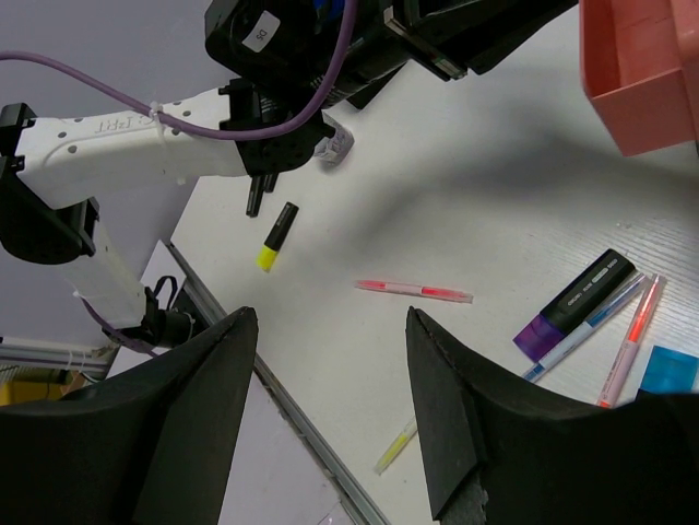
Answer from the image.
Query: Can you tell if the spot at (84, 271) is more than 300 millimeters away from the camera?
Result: yes
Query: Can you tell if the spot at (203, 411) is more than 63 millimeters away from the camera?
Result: yes
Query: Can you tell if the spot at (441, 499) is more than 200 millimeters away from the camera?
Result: no
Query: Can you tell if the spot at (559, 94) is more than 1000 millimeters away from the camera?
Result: no
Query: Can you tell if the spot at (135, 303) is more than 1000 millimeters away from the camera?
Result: no
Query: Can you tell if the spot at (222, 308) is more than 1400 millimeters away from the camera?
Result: no
